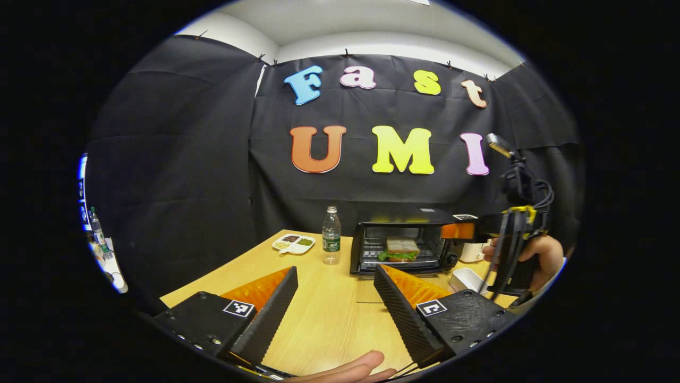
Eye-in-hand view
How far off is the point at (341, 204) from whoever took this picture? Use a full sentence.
The distance between the lens and the point at (341, 204) is 903 mm.
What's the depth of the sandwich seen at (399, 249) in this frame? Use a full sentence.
The camera sees the sandwich seen at (399, 249) at a depth of 475 mm.
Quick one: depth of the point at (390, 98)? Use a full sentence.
The depth at the point at (390, 98) is 828 mm.
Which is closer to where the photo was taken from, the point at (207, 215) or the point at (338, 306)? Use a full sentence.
The point at (207, 215) and the point at (338, 306) differ in depth, and the closer of them is the point at (338, 306).
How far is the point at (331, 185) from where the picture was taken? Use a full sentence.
Relative to the camera, the point at (331, 185) sits at a depth of 902 mm.
